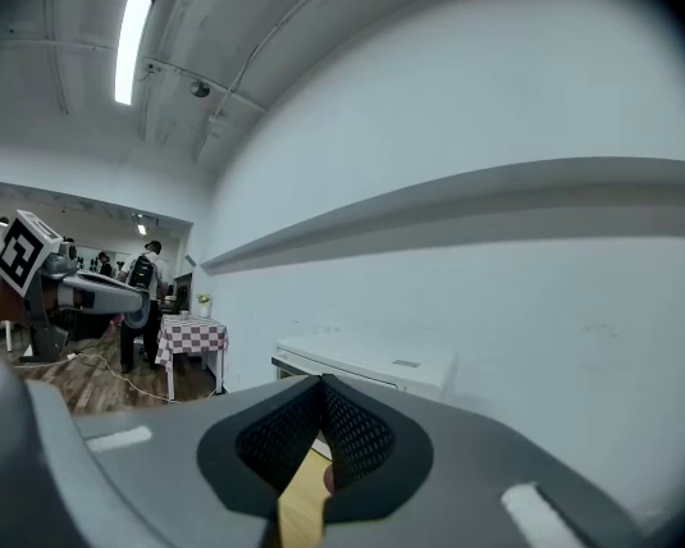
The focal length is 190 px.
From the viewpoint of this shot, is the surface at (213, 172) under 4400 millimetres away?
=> Yes
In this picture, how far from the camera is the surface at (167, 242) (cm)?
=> Approximately 336 centimetres
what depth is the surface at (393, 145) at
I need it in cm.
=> Approximately 62 centimetres
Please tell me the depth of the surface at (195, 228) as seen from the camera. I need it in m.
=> Approximately 2.49 metres
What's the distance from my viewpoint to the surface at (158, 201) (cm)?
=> Approximately 204 centimetres
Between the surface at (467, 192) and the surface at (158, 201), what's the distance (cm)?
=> Approximately 353 centimetres
